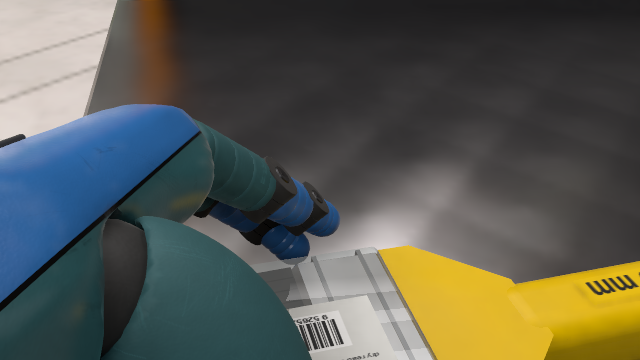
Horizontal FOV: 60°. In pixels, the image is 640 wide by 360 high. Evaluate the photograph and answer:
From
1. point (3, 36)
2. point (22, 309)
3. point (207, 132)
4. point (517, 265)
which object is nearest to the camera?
point (22, 309)

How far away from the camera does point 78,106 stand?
207.2cm

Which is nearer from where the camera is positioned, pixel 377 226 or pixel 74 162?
pixel 74 162

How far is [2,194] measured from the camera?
70 mm

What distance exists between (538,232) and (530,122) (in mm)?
113

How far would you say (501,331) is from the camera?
0.170 meters

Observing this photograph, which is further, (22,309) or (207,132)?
(207,132)

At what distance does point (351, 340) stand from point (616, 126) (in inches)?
11.13

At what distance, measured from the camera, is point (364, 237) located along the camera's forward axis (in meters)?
0.250

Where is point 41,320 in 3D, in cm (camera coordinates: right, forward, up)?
(-3.2, 6.3, -1.6)

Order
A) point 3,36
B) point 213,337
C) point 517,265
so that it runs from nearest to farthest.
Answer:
point 213,337 < point 517,265 < point 3,36

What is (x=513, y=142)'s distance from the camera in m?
0.331

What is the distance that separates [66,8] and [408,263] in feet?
10.241

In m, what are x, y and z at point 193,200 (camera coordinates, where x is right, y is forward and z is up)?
(-0.027, 0.116, -0.004)

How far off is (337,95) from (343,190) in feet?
0.338

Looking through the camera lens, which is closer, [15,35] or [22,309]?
[22,309]

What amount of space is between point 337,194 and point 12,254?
214 mm

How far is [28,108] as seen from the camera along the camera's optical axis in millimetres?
2030

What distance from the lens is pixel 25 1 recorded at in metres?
2.887

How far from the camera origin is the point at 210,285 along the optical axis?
0.085m

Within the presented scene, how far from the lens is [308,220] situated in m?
0.194

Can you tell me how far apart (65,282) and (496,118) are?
0.324 m

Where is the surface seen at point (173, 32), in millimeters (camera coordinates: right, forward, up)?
(-112, 422, 113)
